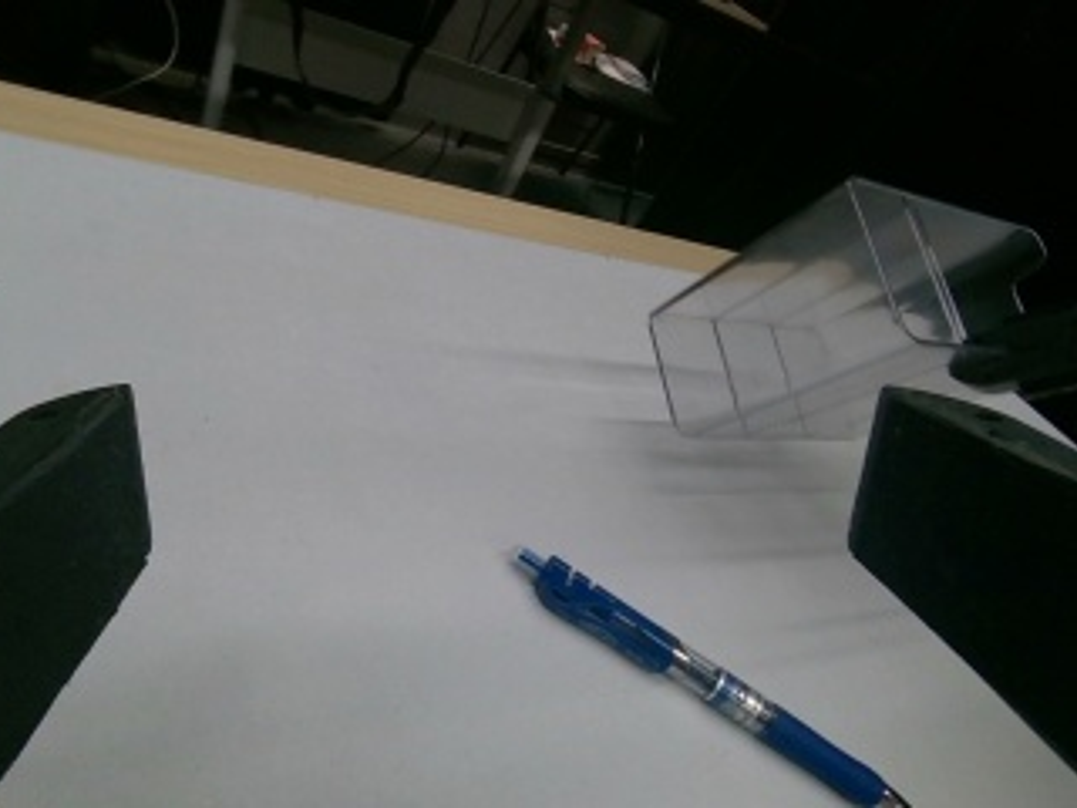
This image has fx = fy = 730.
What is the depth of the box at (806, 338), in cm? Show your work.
True span ≈ 15.2 cm
Edges: (674, 425), (990, 219)
Span in the image = √((990 - 674)² + (425 - 219)²) = 377 px
Depth = focal length · true span / span in the image = 730 · 15.2 / 377 = 29.4 cm
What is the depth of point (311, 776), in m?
0.18
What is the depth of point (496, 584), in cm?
24.3
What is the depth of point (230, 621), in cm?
19.8
